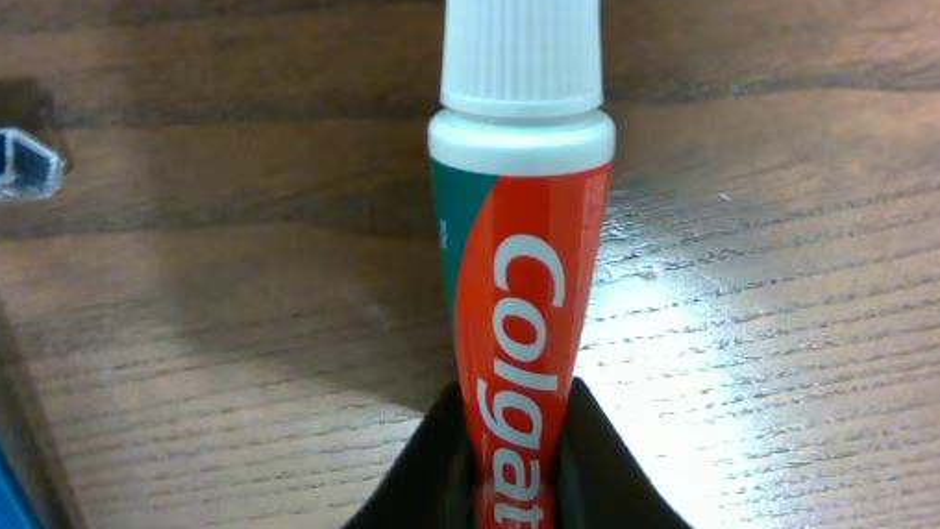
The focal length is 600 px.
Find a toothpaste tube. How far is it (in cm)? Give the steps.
Pixel: (522, 132)
Endpoints: (439, 233), (598, 233)
Size in the image = 598 - 439 = 159 px
True size ≈ 1.7 cm
Depth = focal length × true size / size in the image = 600 × 1.7 / 159 = 6.4 cm
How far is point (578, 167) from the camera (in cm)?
6.1
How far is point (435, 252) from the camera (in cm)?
9.0
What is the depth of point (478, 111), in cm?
6.1
